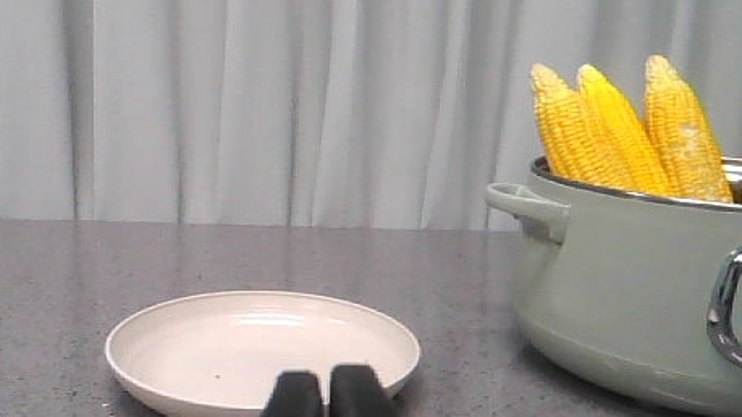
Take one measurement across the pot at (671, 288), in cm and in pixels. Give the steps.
Real size ≈ 12.4 cm
Edges: (666, 407), (676, 198)
Size in pixels = √((676 − 666)² + (407 − 198)²) = 209 px
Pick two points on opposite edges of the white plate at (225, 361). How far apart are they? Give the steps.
Real size ≈ 18.9 cm
Edges: (109, 361), (417, 361)
Size in pixels = 417 − 109 = 308 px
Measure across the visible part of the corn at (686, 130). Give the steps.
Real size ≈ 4.3 cm
Edges: (653, 144), (707, 122)
Size in pixels = √((707 − 653)² + (144 − 122)²) = 58 px
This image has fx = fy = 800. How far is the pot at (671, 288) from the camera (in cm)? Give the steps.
Depth = focal length × real size / size in pixels = 800 × 12.4 / 209 = 47.5 cm
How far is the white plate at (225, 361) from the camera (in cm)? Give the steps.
Depth = focal length × real size / size in pixels = 800 × 18.9 / 308 = 49.1 cm
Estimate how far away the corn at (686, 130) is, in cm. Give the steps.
Depth = focal length × real size / size in pixels = 800 × 4.3 / 58 = 59.3 cm
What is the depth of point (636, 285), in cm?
46.7
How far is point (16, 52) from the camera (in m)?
0.889
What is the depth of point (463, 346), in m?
0.588
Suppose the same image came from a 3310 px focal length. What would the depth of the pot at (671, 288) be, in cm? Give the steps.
Depth = focal length × real size / size in pixels = 3310 × 12.4 / 209 = 196.4 cm
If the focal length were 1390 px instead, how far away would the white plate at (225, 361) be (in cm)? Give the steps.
Depth = focal length × real size / size in pixels = 1390 × 18.9 / 308 = 85.3 cm
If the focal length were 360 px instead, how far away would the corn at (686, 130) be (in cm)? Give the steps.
Depth = focal length × real size / size in pixels = 360 × 4.3 / 58 = 26.7 cm
